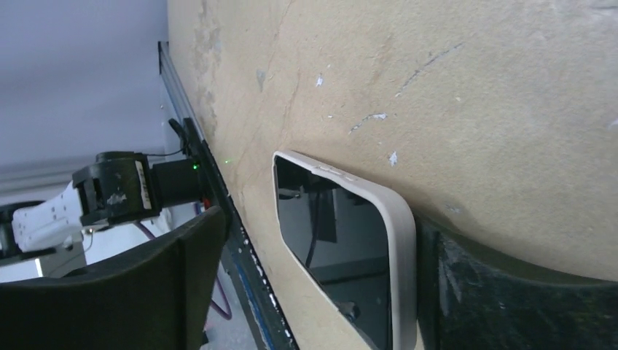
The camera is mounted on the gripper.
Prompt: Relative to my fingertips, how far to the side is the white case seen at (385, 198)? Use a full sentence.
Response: The arm's lateral step to align the jaws with the white case is 28mm to the right.

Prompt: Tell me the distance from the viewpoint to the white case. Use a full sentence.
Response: From where the picture was taken, the white case is about 120mm away.

